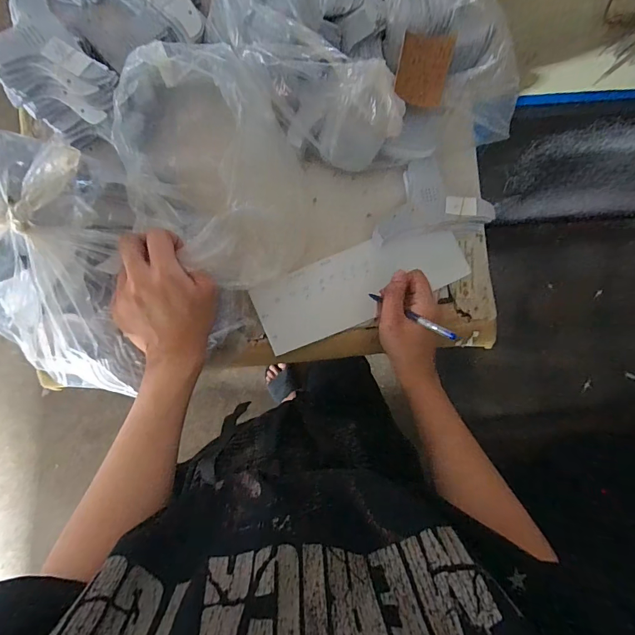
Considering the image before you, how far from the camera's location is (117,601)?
0.828ft

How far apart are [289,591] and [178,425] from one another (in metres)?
0.184

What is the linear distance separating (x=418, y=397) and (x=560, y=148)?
851 mm

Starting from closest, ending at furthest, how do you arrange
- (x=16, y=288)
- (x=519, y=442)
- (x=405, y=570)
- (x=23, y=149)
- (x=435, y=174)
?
1. (x=405, y=570)
2. (x=23, y=149)
3. (x=16, y=288)
4. (x=435, y=174)
5. (x=519, y=442)

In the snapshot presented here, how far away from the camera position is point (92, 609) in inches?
9.46

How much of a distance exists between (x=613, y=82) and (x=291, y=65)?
22.19 inches

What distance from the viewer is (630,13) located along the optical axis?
555 millimetres

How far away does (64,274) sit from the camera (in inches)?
15.21

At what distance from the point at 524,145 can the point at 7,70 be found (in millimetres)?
981

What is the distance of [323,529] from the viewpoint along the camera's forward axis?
1.005ft

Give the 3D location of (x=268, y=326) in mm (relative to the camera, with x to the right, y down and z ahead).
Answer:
(-65, 11, 531)

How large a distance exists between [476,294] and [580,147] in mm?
699

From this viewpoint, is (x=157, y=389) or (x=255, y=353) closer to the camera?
(x=157, y=389)

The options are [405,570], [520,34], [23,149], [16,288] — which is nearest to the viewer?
[405,570]

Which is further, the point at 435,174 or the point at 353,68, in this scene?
the point at 435,174

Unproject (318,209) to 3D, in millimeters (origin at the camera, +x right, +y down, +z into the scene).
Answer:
(2, -148, 545)

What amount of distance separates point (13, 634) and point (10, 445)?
4.583 ft

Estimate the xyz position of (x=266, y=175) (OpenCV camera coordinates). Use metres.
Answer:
(-0.057, -0.158, 0.446)

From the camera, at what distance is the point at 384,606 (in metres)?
0.250

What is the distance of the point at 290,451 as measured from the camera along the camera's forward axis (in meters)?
0.436

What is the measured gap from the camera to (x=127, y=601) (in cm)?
25.7

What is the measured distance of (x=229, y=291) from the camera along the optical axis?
0.455 metres
